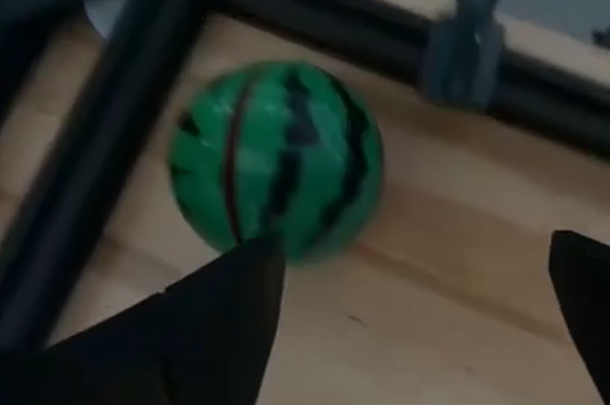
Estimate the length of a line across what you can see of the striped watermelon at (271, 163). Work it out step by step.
True size: about 5.9 cm
Edge pixels: (169, 163), (382, 163)
Apparent size = 382 - 169 = 213 px
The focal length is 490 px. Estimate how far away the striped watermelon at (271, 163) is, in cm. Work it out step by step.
Depth = focal length * true size / apparent size = 490 * 5.9 / 213 = 13.6 cm
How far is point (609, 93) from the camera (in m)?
0.167
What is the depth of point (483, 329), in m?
0.174
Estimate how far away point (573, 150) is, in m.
0.183
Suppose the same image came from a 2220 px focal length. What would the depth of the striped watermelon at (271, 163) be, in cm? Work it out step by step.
Depth = focal length * true size / apparent size = 2220 * 5.9 / 213 = 61.5 cm
